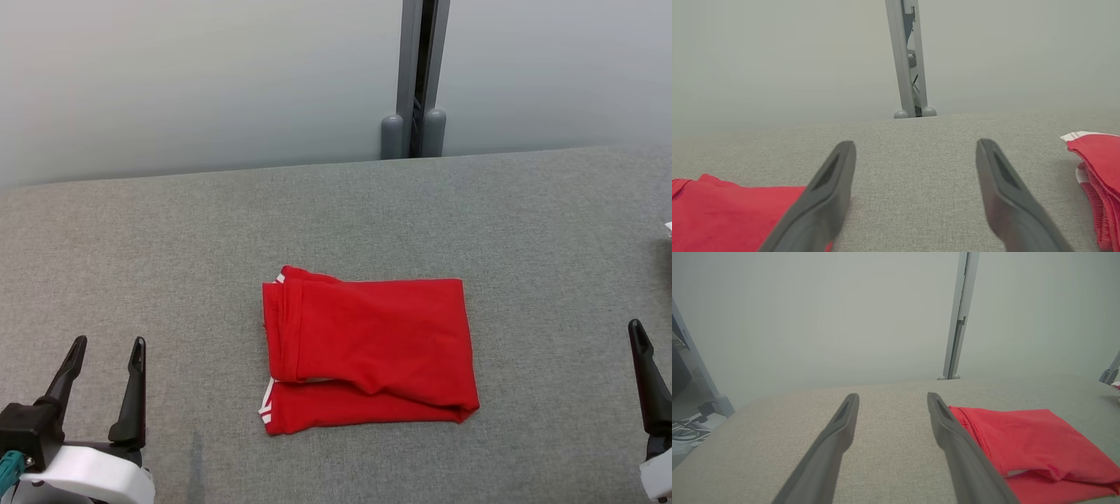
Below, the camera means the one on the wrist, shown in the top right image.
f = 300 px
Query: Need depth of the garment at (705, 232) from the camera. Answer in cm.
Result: ~28.7 centimetres
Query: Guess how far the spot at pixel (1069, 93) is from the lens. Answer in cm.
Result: ~74.3 centimetres
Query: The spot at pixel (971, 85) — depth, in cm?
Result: ~77.1 centimetres
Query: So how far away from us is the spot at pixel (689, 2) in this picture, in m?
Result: ~0.734 metres
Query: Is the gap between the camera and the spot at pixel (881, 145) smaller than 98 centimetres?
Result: yes
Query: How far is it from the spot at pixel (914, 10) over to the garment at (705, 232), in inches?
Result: ~23.8 inches
